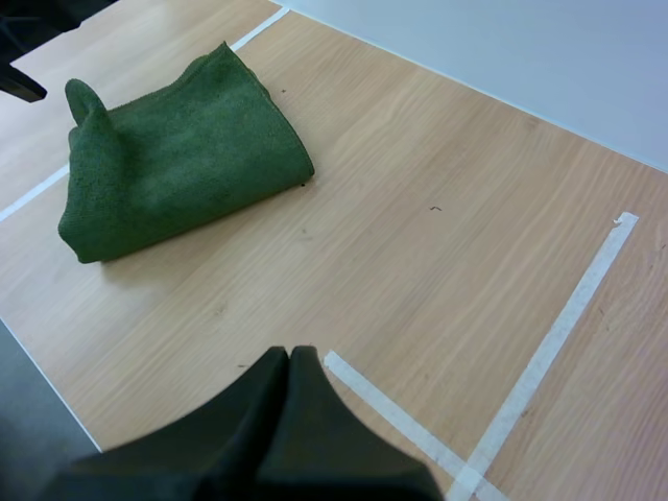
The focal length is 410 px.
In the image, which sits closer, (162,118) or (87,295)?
(87,295)

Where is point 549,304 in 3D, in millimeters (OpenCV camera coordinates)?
(154, 37, 293)

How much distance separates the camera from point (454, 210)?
0.34m

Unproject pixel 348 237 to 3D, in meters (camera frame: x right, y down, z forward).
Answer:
(0.008, -0.014, 0.335)

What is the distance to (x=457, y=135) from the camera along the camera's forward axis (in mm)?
380

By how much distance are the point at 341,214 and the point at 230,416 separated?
0.28 m

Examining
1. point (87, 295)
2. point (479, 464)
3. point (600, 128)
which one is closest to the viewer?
point (479, 464)

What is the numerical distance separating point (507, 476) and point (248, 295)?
0.21 metres

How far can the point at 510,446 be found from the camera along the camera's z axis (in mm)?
251

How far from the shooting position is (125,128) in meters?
0.38

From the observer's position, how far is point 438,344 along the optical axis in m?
0.29

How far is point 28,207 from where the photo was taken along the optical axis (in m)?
0.38

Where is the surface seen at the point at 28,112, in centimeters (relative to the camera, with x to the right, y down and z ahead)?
(-34.8, -16.0, 45.0)

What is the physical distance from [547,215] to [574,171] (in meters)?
0.06

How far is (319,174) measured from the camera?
370 mm

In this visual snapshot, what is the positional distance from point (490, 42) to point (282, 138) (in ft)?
0.89

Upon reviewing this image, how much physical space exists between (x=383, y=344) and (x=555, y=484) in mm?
132

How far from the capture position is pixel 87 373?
0.30 meters

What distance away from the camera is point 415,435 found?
258mm

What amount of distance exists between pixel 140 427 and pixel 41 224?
222mm

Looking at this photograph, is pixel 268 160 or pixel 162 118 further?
pixel 162 118

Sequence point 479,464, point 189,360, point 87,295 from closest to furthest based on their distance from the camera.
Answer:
point 479,464
point 189,360
point 87,295

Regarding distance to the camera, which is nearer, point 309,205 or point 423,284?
point 423,284
